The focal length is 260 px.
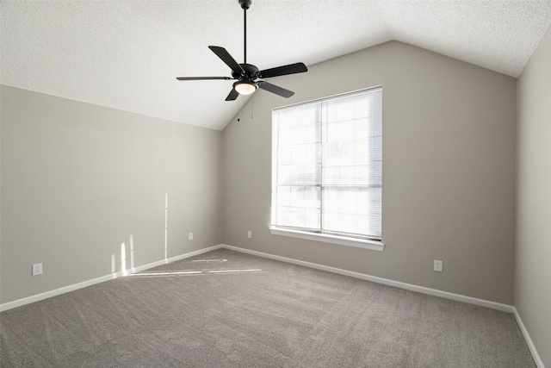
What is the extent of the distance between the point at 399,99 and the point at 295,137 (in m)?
1.60

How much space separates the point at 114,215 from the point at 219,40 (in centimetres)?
268

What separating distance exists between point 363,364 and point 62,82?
13.2ft

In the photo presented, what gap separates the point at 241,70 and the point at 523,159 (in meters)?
2.60

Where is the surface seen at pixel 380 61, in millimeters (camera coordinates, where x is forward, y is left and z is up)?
(3379, -1337, 1563)

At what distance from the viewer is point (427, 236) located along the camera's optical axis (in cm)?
306

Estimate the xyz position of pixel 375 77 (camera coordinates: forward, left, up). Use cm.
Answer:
(341, -129, 137)

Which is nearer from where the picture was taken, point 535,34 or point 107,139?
point 535,34

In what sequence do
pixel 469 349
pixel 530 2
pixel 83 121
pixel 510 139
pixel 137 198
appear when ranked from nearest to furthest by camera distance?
pixel 530 2 → pixel 469 349 → pixel 510 139 → pixel 83 121 → pixel 137 198

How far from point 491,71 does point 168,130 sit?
13.9ft

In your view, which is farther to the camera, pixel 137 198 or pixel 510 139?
pixel 137 198

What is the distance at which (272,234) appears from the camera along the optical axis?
175 inches

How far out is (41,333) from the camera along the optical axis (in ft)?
7.52

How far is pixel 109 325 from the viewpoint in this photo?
7.94ft

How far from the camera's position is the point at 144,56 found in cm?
306

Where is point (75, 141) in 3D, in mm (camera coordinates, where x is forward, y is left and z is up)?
(3221, 2439, 514)

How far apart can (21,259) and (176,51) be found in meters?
2.85

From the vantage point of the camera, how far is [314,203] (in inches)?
161

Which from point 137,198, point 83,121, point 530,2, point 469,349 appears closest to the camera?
point 530,2

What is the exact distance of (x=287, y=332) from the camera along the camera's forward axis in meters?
2.32

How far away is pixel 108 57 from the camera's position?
2906 millimetres

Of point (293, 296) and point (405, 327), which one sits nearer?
point (405, 327)

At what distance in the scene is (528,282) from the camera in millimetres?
2217
